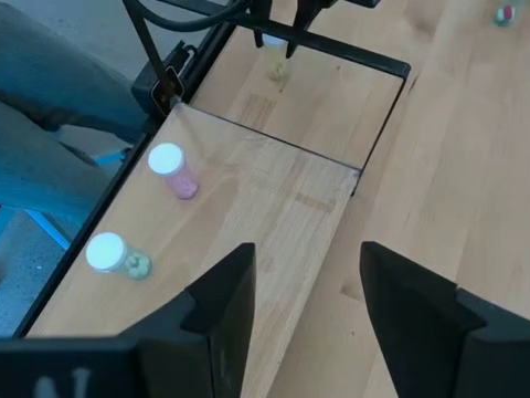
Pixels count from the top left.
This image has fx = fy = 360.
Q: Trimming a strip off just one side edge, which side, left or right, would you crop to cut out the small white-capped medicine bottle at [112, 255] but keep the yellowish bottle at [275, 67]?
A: left
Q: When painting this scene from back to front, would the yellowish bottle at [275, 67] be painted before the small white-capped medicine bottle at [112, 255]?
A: yes
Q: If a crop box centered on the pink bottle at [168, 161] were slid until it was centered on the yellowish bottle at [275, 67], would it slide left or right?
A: right
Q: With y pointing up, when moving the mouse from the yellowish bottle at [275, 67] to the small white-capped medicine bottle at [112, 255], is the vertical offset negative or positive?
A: negative
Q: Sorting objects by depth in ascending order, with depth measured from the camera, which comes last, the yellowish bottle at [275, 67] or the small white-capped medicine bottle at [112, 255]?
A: the yellowish bottle
